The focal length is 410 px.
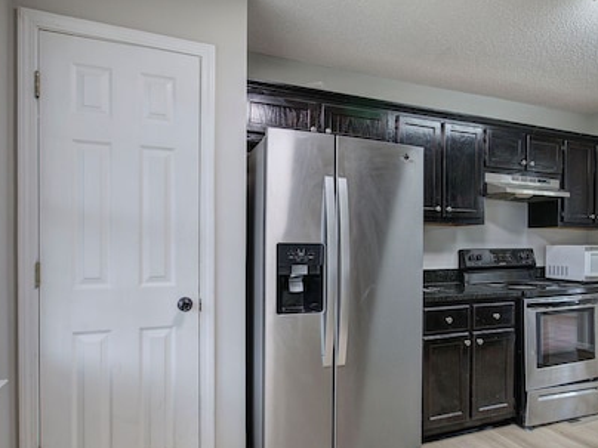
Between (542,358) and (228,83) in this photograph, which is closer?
(228,83)

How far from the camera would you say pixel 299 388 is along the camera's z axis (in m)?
1.99

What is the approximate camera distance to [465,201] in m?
3.10

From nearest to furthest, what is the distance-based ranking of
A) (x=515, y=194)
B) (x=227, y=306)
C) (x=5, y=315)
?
1. (x=5, y=315)
2. (x=227, y=306)
3. (x=515, y=194)

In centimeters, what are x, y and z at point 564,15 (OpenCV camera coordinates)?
(153, -119, 230)

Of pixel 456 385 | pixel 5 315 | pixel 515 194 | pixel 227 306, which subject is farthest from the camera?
pixel 515 194

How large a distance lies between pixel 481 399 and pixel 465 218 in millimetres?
1335

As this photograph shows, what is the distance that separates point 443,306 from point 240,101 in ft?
5.73

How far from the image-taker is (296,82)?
309 centimetres

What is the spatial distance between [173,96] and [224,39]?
41cm

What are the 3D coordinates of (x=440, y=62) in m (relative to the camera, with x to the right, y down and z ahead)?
(1.05, -1.18, 3.01)

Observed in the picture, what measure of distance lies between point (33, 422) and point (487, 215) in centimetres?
349

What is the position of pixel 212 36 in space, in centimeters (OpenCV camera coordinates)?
(-42, -93, 214)

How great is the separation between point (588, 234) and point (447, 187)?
82.2 inches

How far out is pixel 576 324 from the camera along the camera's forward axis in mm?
2924

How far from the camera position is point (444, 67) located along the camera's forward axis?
309 cm

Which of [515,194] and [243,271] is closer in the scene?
[243,271]

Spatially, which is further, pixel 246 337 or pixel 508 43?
pixel 508 43

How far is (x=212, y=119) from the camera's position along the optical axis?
2086 mm

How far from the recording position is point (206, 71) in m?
2.10

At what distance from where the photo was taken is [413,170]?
228 cm

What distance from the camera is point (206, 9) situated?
7.03 feet

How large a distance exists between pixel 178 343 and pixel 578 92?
3808mm
